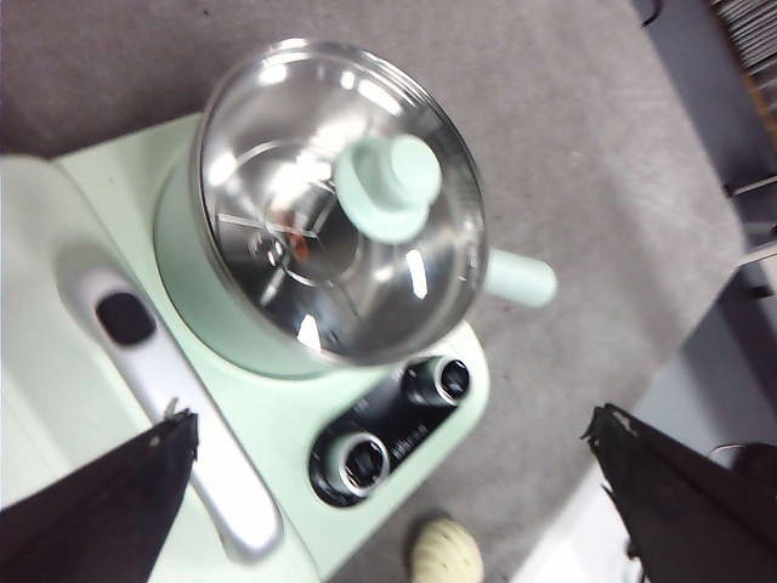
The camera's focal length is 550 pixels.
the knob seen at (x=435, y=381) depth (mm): 353
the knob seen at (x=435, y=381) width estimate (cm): 4.3
